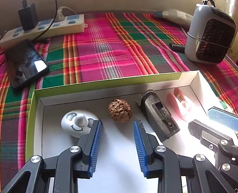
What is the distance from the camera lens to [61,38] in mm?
269

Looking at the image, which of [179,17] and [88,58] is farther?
[179,17]

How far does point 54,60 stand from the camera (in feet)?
0.728

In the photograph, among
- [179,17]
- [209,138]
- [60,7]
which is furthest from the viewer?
[179,17]

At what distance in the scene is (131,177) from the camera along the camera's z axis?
0.124 meters

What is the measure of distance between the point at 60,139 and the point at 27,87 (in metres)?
0.114

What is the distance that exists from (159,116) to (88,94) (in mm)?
92

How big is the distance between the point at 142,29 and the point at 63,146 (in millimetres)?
334

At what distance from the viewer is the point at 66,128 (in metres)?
0.131

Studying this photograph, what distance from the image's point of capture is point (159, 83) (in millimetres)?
182

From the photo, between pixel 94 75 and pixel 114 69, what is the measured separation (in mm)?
37

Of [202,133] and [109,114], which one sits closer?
[202,133]

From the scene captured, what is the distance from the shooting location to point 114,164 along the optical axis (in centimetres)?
13.1

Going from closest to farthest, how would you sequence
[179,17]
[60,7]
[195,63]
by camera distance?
1. [195,63]
2. [60,7]
3. [179,17]

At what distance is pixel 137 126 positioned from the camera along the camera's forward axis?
4.27 inches

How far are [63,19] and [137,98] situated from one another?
11.59 inches

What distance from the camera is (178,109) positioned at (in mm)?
169

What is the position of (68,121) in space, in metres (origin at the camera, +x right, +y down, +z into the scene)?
(-0.054, 0.027, 0.134)

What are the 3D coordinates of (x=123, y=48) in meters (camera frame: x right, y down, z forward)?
(0.009, -0.098, 0.257)

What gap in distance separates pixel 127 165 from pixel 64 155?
0.275 feet

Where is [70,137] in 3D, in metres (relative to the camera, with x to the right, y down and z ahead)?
(-0.057, 0.049, 0.145)

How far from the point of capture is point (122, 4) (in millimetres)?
399

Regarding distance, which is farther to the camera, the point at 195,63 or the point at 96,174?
the point at 195,63
